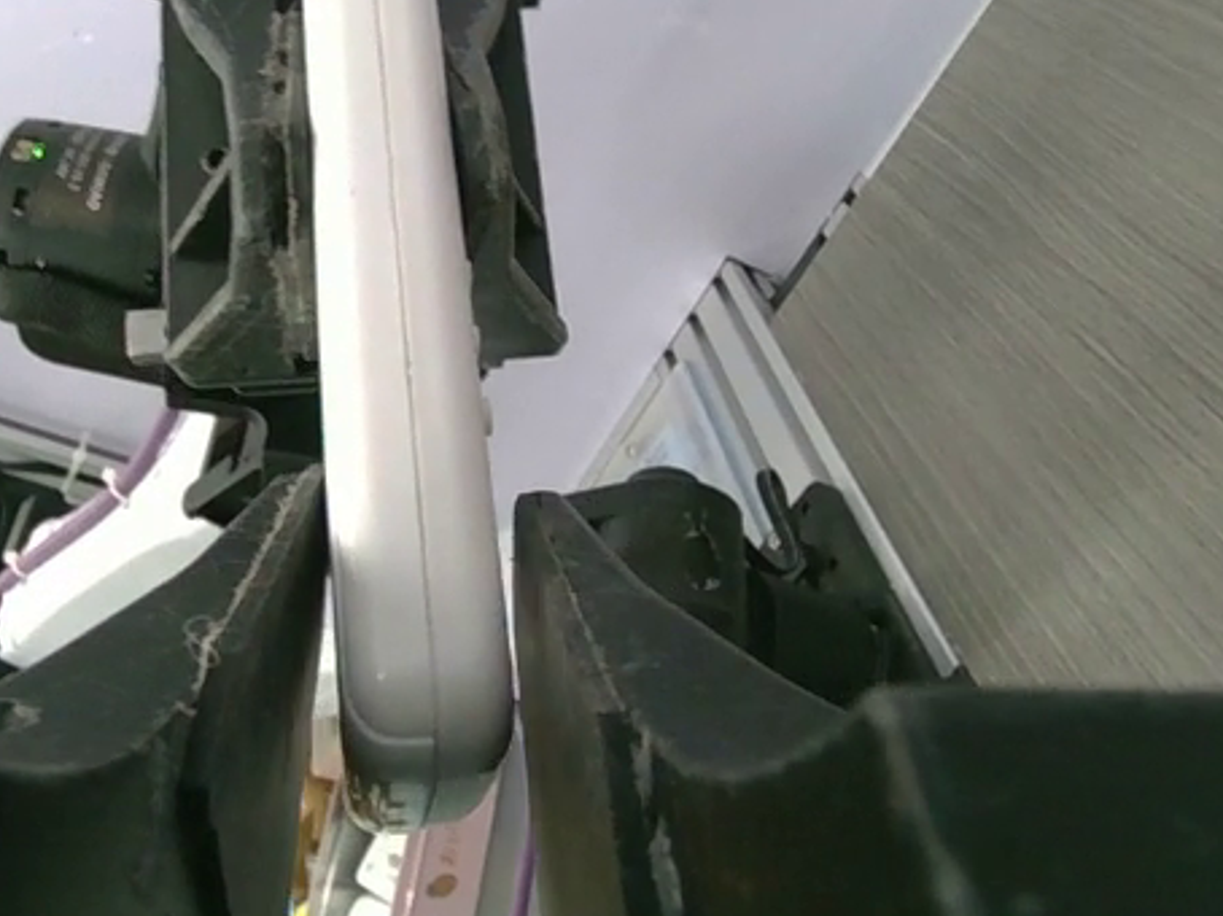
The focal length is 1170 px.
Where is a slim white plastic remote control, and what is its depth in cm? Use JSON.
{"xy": [397, 405], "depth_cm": 11.8}
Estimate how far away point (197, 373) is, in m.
0.200
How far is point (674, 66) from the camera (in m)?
0.659
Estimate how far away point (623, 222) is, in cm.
71.4
